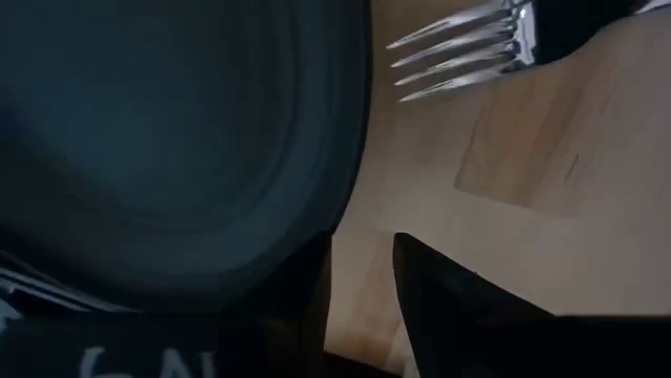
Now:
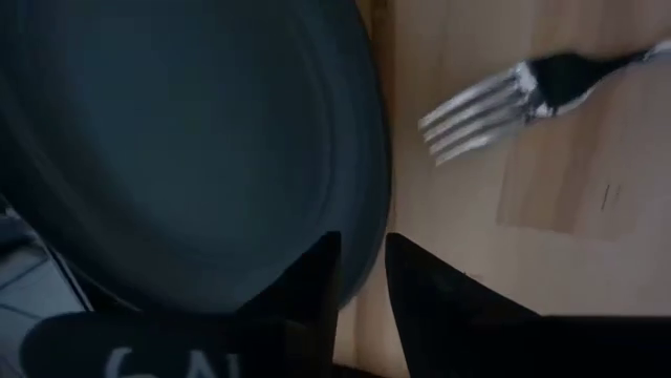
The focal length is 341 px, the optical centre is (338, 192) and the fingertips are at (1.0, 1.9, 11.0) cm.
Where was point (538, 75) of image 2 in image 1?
[536, 11]
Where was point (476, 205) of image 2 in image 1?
[437, 160]
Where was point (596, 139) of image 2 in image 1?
[578, 99]
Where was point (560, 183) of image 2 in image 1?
[530, 146]
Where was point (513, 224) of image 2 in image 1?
[470, 190]
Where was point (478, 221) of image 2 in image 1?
[436, 180]
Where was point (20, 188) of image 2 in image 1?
out of view
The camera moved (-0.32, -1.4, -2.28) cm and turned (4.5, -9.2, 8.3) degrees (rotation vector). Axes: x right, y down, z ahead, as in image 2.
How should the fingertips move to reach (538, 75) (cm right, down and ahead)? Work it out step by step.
Match in image 1: (536, 11)
Lens distortion: small
Without the rotation = (536, 11) rotated by (-4.5, 9.2, -8.3) degrees = (576, -5)
Parallax in y = -5 - 75 = -80 px
Pixels from centre = -5 - 192 = -197 px
Depth = (focal length * move down - pixels from centre * move ahead) / parallax = (341 * (-1.4) - (-197) * (-2.28)) / (-80) = (-477.4 - 449.16) / (-80) = -926.56 / (-80) = 11.6 cm
Right of the camera = (x - centre x) * depth / focal length = (538 - 338) * 11.6 / 341 = 6.8 cm
Down from the camera = (y - centre y) * depth / focal length = (75 - 192) * 11.6 / 341 = -4.0 cm
Offset = (right, down, depth) - fingertips = (6.8, -4.0, 11.6) - (1.0, 1.9, 11.0) = (5.8, -5.9, 0.6) cm
Between the fingers? no
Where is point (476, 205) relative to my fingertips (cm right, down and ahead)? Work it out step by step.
Match in image 1: (437, 160)
Lens distortion: small
Without the rotation = (437, 160) rotated by (-4.5, 9.2, -8.3) degrees = (495, 167)
Parallax in y = 167 - 205 = -38 px
Pixels from centre = 167 - 192 = -25 px
Depth = (focal length * move down - pixels from centre * move ahead) / parallax = (341 * (-1.4) - (-25) * (-2.28)) / (-38) = (-477.4 - 57) / (-38) = -534.4 / (-38) = 14.1 cm
Right of the camera = (x - centre x) * depth / focal length = (476 - 338) * 14.1 / 341 = 5.7 cm
Down from the camera = (y - centre y) * depth / focal length = (205 - 192) * 14.1 / 341 = 0.5 cm
Offset = (right, down, depth) - fingertips = (5.7, 0.5, 14.1) - (1.0, 1.9, 11.0) = (4.7, -1.4, 3.1) cm
Between the fingers? no
